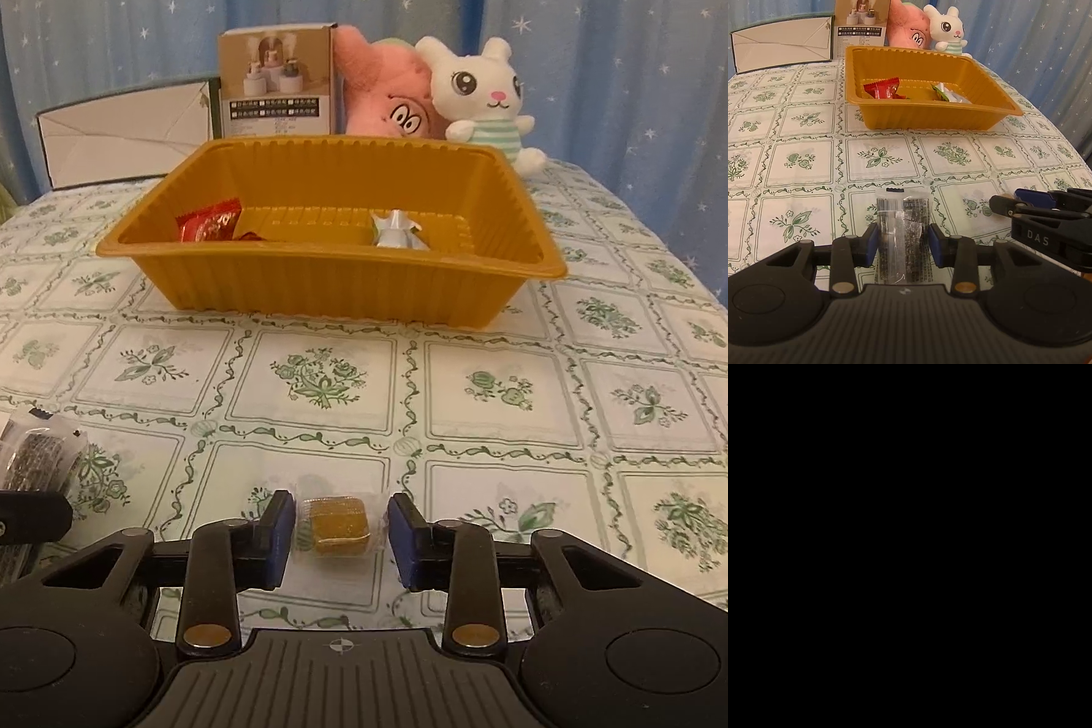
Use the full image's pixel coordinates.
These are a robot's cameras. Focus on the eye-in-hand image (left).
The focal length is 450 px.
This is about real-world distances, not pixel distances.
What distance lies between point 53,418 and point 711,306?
1.579 ft

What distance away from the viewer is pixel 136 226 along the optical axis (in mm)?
262

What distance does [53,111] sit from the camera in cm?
43.8

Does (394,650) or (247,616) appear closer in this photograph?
(394,650)

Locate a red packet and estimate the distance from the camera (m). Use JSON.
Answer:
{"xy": [211, 221], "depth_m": 0.272}

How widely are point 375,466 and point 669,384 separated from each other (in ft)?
0.664

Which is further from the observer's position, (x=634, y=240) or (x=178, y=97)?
(x=178, y=97)

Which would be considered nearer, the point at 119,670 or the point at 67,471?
the point at 119,670

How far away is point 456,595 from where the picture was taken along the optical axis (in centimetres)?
6.7

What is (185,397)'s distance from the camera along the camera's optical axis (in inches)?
9.13

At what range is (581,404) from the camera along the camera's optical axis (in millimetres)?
235

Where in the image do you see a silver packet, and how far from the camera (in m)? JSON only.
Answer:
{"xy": [394, 232], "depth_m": 0.316}

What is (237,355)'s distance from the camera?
257 millimetres

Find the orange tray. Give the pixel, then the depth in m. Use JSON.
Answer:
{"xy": [335, 289], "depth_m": 0.260}

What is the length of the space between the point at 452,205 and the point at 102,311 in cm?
30.2

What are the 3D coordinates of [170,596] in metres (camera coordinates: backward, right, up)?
(-0.136, -0.068, -0.081)

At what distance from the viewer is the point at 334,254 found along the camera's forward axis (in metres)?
0.226

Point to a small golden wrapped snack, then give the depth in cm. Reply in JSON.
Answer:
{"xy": [340, 525], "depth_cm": 14.4}

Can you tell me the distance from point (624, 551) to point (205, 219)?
300mm

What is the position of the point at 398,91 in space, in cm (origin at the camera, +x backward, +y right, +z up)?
(-46.8, 4.3, 31.9)

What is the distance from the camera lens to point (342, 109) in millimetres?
500
